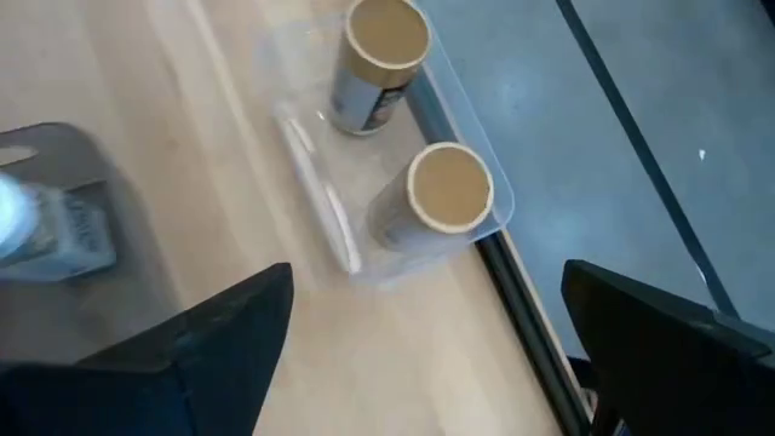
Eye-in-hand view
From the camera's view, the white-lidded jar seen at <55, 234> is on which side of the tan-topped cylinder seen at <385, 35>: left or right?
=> left
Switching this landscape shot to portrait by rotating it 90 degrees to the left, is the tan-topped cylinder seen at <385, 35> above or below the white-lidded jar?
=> above
